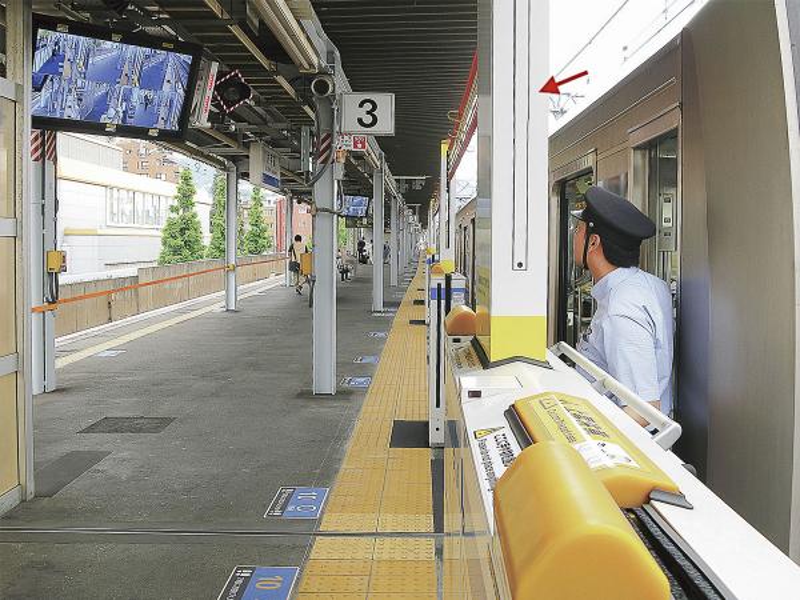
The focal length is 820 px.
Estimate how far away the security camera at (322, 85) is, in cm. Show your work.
Opposite edges: (310, 85), (334, 85)
True size ≈ 21.7 cm
Size in pixels = 334 − 310 = 24 px
Depth = focal length × true size ÷ size in pixels = 820 × 21.7 ÷ 24 = 741.4 cm
